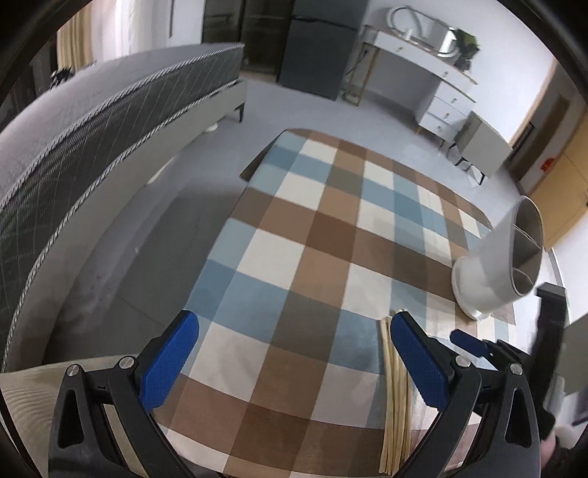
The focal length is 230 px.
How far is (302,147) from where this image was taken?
396 mm

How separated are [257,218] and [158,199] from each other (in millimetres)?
609

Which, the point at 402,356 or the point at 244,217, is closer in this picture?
the point at 402,356

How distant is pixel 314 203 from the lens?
32.3cm

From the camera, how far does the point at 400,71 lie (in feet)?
4.628

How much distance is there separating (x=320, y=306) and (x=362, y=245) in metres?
0.109

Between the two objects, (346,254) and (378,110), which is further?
(378,110)

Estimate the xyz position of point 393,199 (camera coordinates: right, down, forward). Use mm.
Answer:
(178, -93, 370)

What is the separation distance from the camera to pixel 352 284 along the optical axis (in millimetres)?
265

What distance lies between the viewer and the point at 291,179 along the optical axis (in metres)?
0.342

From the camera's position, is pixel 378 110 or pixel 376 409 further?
pixel 378 110

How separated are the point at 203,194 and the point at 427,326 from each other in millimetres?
760

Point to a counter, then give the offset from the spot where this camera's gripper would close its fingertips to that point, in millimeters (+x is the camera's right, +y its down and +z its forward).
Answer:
(330,242), offset (49, -45, 161)

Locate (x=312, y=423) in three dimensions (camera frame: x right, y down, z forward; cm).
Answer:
(1.9, 16.9, 17.5)

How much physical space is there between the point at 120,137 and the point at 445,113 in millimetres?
1997

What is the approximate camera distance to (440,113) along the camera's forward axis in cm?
125.4

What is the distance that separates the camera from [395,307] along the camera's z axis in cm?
25.9

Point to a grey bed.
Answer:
(91, 128)

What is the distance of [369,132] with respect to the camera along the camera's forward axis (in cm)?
127.8
